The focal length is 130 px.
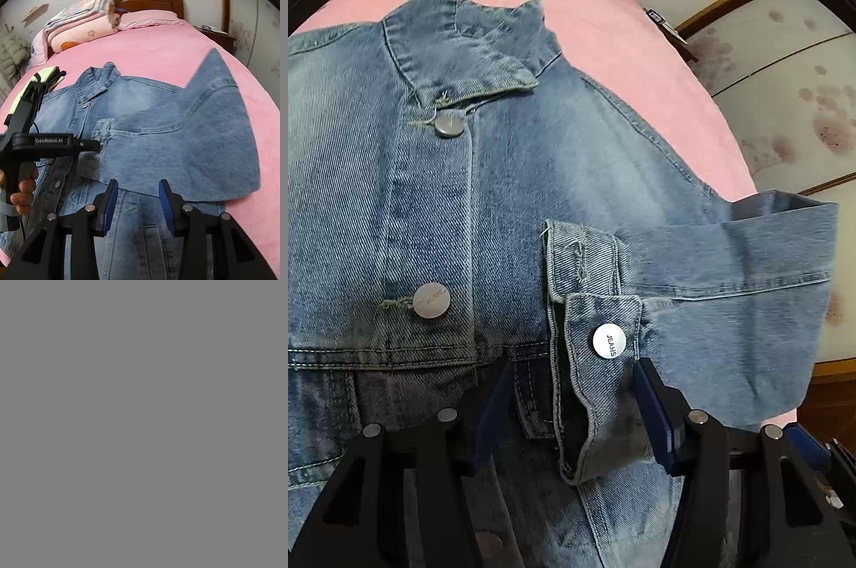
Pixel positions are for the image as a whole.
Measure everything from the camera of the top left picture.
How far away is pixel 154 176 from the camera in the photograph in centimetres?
19.7

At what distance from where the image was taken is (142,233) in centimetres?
14.2

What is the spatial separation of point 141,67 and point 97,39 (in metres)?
0.814

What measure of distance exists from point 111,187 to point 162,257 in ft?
0.407

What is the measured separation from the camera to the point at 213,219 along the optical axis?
6.4cm

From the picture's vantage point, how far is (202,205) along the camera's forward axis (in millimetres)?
150

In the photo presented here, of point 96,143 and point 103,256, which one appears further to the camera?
point 96,143

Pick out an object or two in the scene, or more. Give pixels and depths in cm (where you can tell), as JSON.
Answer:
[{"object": "pink bed", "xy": [159, 49], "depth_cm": 48.1}, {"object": "puffy coat", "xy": [10, 54]}, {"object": "nightstand", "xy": [217, 36]}, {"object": "blue denim jacket", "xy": [141, 129], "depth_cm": 24.7}, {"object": "pillow", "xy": [150, 19]}]

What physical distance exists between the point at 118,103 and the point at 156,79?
0.439ft

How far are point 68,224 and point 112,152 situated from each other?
16.8 cm

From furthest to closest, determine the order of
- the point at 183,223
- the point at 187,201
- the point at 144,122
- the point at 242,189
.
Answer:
the point at 144,122 → the point at 187,201 → the point at 242,189 → the point at 183,223

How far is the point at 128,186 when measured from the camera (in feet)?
0.627

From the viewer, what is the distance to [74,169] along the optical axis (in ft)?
0.730

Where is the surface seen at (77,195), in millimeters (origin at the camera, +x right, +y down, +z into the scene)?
(-106, 93, 190)

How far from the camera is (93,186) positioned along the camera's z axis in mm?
200

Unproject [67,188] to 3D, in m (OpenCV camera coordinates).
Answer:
(-0.130, 0.085, 0.199)

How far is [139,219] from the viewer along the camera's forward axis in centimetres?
15.6
